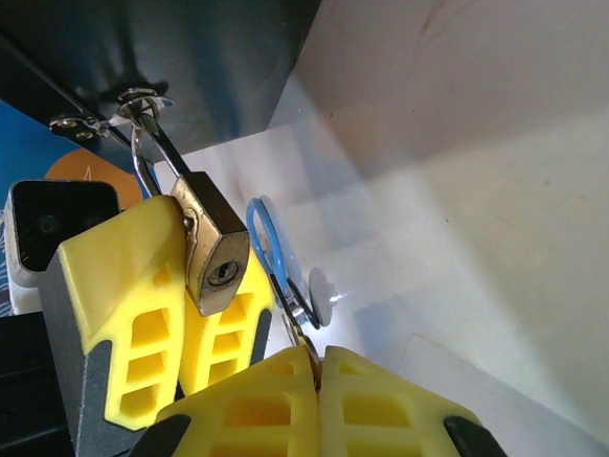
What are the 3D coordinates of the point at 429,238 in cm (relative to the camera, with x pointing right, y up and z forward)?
(2.9, -0.2, 9.5)

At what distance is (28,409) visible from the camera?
13.2 cm

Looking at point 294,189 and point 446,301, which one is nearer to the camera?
point 446,301

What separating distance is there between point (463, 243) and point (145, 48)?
0.091 meters

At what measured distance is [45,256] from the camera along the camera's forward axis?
17.2 cm

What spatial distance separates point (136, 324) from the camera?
0.108 m

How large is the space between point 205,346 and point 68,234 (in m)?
0.101

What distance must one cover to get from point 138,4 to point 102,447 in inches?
4.46

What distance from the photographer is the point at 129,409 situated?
11.6 centimetres

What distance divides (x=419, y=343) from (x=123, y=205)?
0.677 metres

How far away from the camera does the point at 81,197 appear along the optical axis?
0.191 m

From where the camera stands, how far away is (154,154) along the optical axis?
0.603ft

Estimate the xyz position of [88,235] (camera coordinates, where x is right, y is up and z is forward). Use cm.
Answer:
(-5.9, -0.2, 11.2)

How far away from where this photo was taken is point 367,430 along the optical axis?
60 mm

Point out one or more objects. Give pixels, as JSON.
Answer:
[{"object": "round silver disc", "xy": [321, 288]}]

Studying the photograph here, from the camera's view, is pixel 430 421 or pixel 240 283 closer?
pixel 430 421

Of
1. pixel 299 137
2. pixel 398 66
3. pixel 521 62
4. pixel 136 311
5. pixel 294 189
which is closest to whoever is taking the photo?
pixel 521 62

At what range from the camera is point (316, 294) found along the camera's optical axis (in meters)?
0.289
